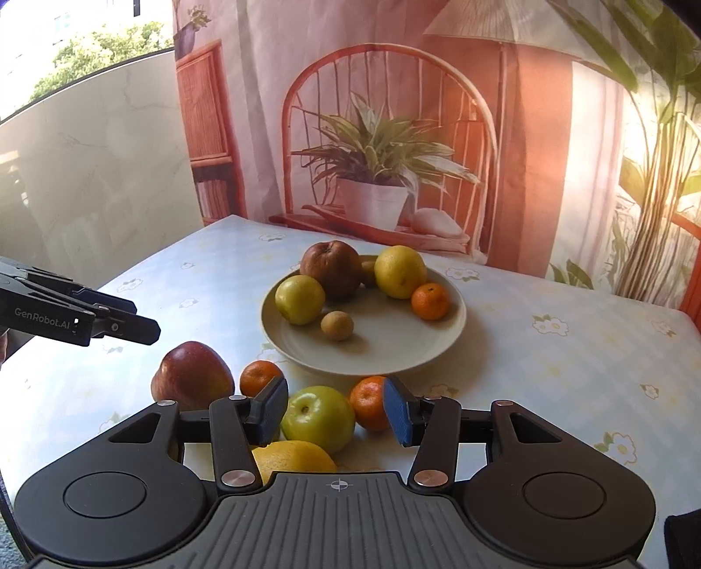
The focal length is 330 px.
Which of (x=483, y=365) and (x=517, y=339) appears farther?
(x=517, y=339)

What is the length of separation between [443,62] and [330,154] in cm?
26.4

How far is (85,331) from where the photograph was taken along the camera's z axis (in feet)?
0.469

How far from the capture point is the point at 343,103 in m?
0.481

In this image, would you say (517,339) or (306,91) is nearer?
(517,339)

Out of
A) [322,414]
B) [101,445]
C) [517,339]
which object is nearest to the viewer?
[101,445]

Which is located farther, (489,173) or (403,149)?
(403,149)

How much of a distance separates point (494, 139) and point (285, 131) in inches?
15.20

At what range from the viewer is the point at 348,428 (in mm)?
191

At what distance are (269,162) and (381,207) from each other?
10.44 inches

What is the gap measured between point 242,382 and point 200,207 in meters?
0.721

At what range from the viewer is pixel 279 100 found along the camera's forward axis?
529 mm

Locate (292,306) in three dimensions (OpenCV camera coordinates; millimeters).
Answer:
(-41, 0, 298)

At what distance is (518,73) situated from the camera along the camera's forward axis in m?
0.318

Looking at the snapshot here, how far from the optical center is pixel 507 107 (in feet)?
1.179

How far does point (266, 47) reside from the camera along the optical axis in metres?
0.469

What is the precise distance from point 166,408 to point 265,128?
2.105 feet

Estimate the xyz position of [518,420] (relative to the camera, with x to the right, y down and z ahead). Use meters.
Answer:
(0.050, 0.032, 0.077)

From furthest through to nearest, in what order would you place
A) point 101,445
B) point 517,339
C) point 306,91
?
point 306,91, point 517,339, point 101,445

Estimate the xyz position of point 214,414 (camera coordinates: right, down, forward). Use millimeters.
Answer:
(-34, 30, 83)

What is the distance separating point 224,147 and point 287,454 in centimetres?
70.3

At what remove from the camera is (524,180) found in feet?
1.343

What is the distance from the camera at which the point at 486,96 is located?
364mm
